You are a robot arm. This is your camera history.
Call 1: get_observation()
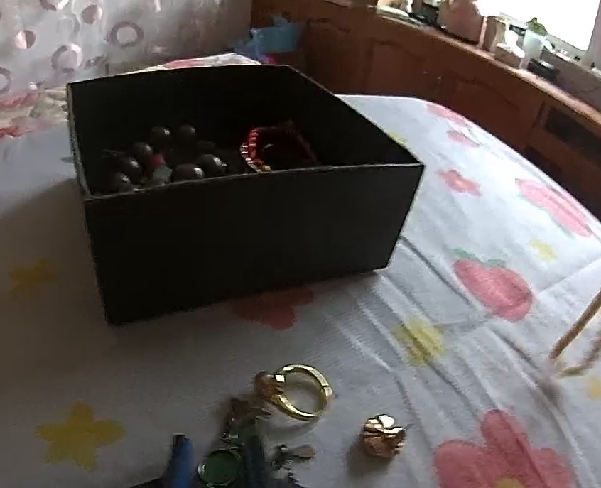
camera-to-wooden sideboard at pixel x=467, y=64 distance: 128.5 cm.
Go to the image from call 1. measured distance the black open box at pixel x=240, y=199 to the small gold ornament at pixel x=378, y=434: 8.8 cm.
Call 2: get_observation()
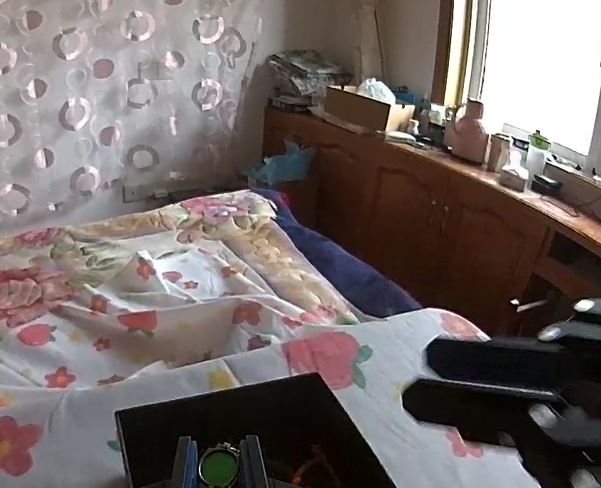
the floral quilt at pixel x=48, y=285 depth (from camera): 88.8 cm.
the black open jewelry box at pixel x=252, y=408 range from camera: 24.6 cm.
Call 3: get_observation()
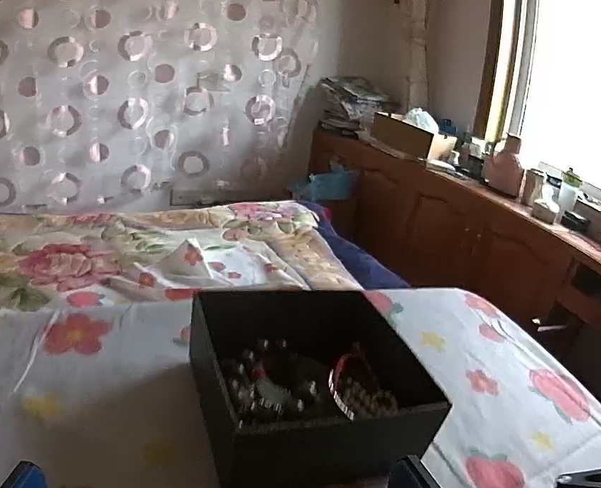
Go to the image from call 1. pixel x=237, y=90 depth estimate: 24.0 cm.
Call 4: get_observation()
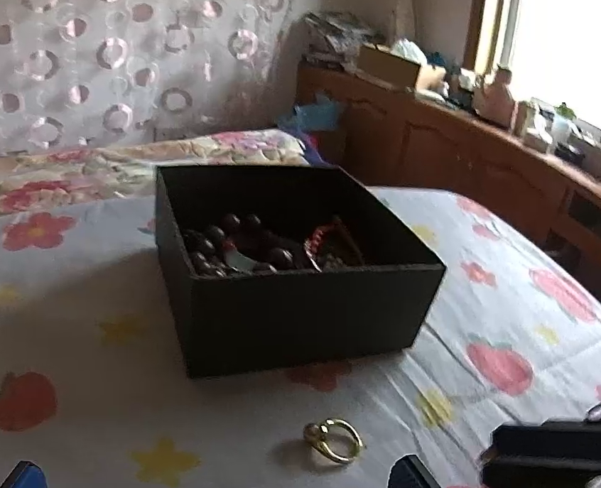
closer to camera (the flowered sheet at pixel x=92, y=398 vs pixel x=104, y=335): The flowered sheet at pixel x=92, y=398.
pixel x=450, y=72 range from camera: 184.1 cm.
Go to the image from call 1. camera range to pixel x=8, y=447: 10.2 cm.
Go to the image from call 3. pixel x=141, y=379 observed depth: 27.1 cm.
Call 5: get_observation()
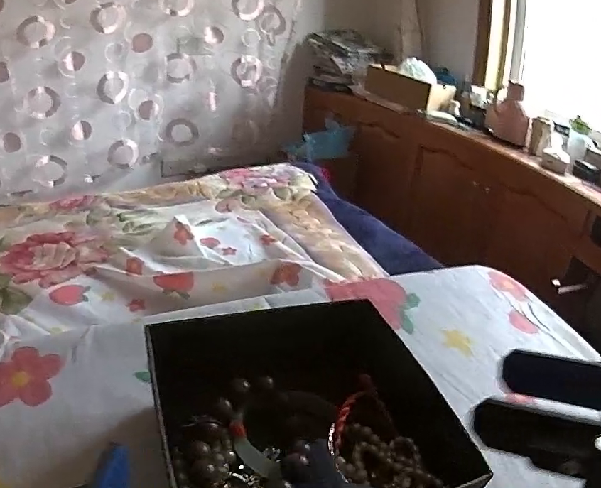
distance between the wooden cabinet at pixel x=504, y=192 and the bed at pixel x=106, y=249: 121.3 cm.
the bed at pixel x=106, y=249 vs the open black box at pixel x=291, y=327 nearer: The open black box.
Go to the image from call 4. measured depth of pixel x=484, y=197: 144.1 cm.
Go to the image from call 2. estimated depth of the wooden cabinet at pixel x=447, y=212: 147.9 cm.
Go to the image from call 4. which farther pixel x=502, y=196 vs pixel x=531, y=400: Pixel x=502, y=196.
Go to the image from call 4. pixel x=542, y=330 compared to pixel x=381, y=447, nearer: Pixel x=381, y=447.
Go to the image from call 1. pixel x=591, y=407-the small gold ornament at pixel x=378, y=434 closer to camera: The small gold ornament at pixel x=378, y=434.
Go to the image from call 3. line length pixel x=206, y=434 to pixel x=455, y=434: 17.9 cm.
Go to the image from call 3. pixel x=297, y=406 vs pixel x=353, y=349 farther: Pixel x=353, y=349.
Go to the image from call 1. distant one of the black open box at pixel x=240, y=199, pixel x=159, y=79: Pixel x=159, y=79.
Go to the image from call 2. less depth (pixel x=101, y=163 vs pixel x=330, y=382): Pixel x=330, y=382.
